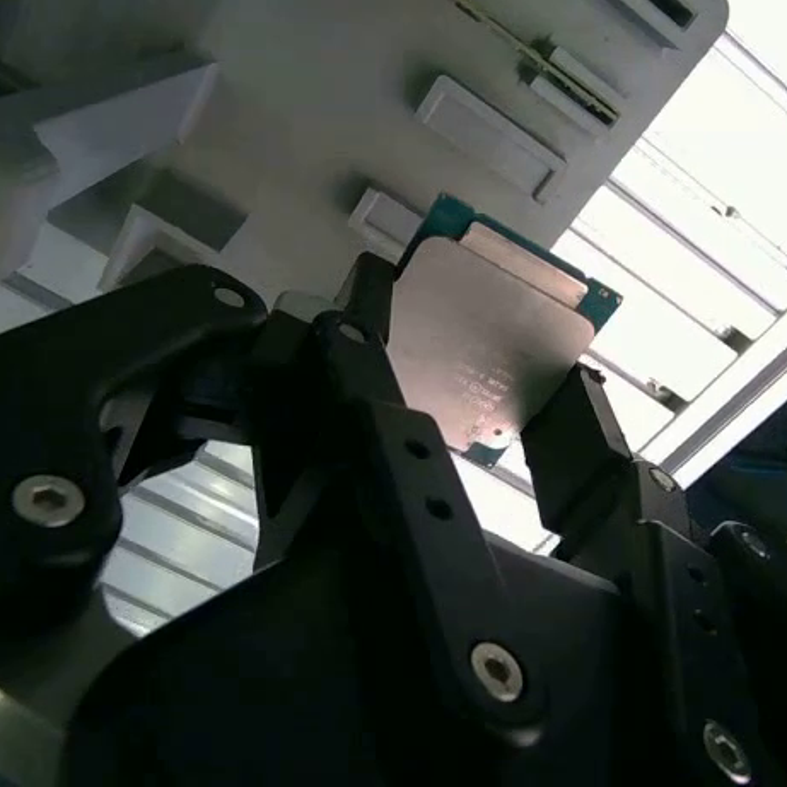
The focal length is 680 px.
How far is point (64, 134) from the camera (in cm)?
14.9
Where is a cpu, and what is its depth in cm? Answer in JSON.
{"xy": [490, 335], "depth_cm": 14.1}
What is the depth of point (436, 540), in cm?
7.2
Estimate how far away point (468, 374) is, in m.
0.145
